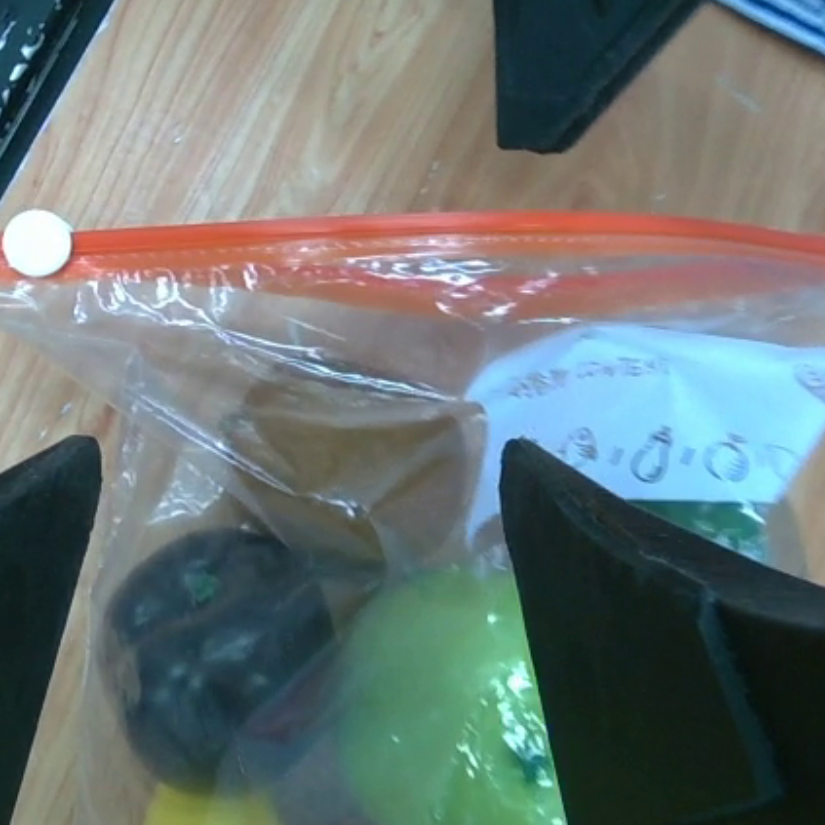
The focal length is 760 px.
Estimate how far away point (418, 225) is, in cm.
17.5
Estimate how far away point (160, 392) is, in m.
0.200
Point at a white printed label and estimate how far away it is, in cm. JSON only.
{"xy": [662, 414], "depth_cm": 17.8}
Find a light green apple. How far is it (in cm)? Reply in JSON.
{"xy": [445, 753], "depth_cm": 18.1}
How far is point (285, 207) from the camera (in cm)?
25.0
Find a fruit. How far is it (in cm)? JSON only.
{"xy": [215, 627], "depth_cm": 18.5}
